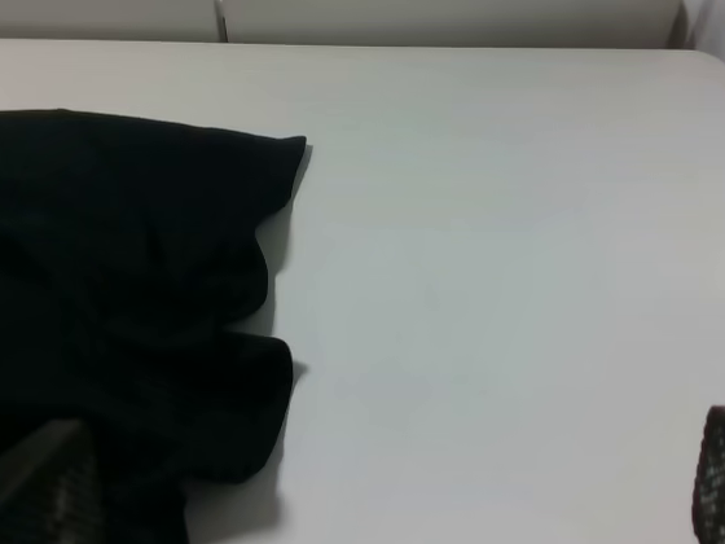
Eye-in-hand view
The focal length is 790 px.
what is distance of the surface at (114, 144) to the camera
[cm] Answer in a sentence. The distance between the lens and the surface at (114, 144) is 55.1 cm.
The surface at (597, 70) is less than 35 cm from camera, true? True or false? false
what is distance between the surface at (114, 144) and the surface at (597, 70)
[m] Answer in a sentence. The 3D distance between the surface at (114, 144) and the surface at (597, 70) comes to 0.385 m.
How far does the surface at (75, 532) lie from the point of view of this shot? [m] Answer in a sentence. The camera is separated from the surface at (75, 532) by 0.119 m.
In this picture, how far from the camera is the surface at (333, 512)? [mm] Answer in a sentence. The z-distance from the camera to the surface at (333, 512) is 395 mm.
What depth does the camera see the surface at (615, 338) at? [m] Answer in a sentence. The camera is separated from the surface at (615, 338) by 0.468 m.
